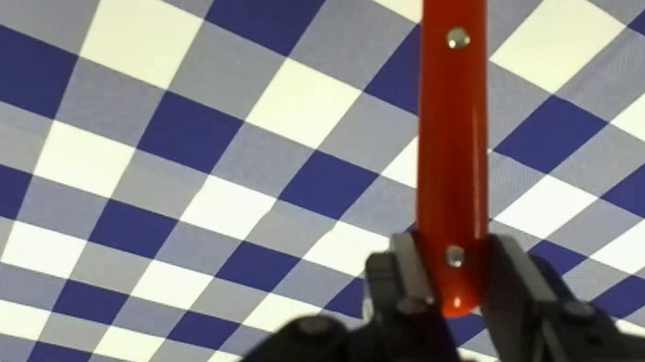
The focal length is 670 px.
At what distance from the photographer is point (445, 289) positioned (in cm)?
15.7

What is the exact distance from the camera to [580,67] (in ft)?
1.017

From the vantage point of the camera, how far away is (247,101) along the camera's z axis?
320mm

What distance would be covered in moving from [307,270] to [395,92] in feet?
0.503

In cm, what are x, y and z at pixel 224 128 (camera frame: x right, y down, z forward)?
(-4.8, -2.6, 33.3)

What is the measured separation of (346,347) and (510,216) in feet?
0.970

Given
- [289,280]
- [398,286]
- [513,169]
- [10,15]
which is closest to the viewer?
[398,286]

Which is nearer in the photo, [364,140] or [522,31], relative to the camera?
[522,31]

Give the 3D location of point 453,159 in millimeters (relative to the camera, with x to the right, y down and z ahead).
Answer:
(31, -5, 157)

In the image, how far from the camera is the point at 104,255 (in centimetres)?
40.8

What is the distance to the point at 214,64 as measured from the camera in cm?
30.4

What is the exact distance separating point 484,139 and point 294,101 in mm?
172

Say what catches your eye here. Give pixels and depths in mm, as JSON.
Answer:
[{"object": "red-handled spoon", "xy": [454, 101], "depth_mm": 157}]

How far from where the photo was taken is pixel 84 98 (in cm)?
31.7

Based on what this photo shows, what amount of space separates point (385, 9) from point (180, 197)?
0.520ft

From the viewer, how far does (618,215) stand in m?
0.392

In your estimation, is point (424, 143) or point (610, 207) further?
point (610, 207)

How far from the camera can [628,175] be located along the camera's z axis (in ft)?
1.203
